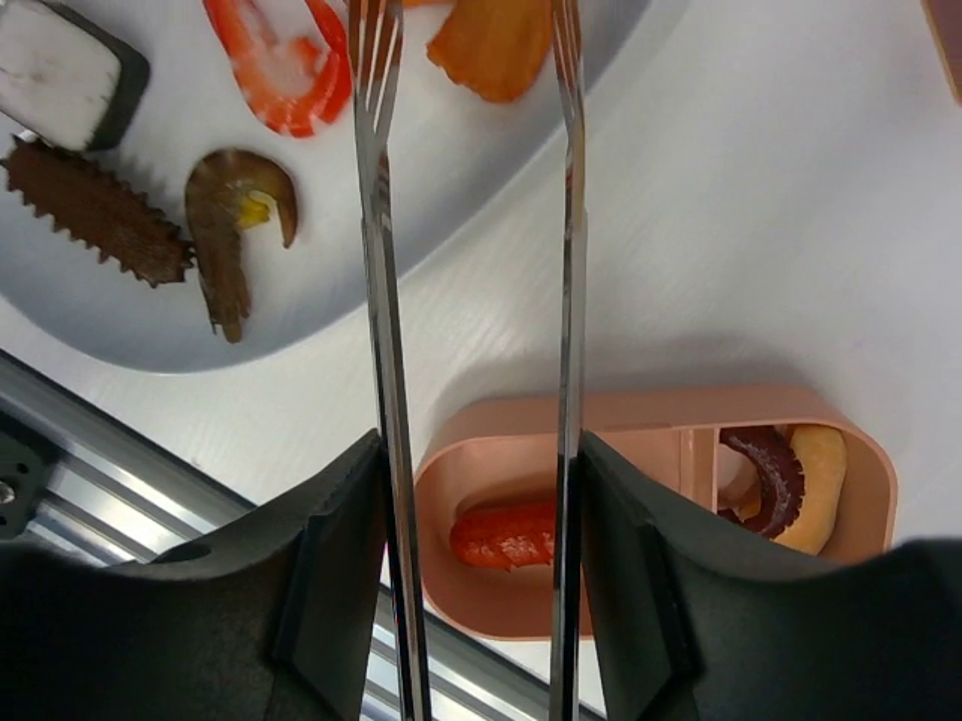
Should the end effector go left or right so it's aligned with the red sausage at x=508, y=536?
Right
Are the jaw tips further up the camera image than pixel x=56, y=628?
Yes
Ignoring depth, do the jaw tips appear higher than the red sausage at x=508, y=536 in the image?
Yes
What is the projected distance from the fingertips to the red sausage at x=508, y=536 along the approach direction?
0.025 m
